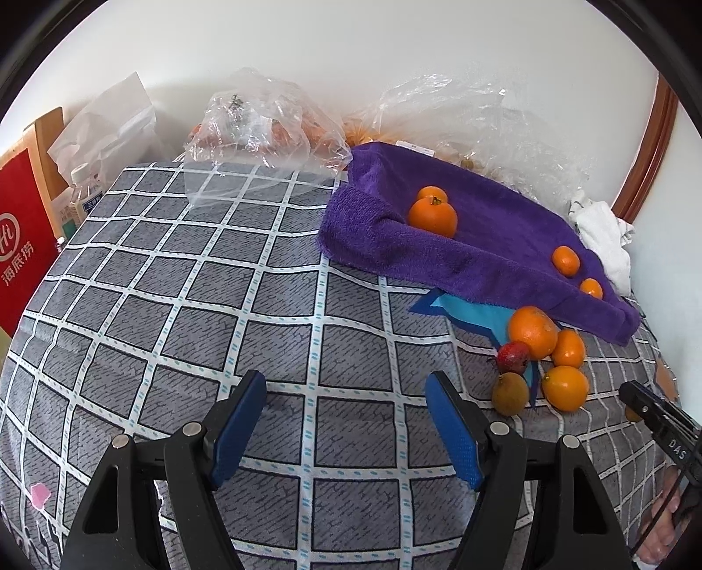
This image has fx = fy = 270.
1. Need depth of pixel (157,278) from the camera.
around 14.5 cm
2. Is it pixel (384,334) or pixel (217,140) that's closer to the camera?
pixel (384,334)
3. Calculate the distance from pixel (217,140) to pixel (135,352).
around 23.2 cm
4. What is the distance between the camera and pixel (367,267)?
around 18.1 cm
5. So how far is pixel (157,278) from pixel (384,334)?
around 15.0 cm
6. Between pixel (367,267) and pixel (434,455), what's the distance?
around 12.4 cm
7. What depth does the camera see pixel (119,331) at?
around 11.2 cm
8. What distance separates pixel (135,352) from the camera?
around 10.9 cm
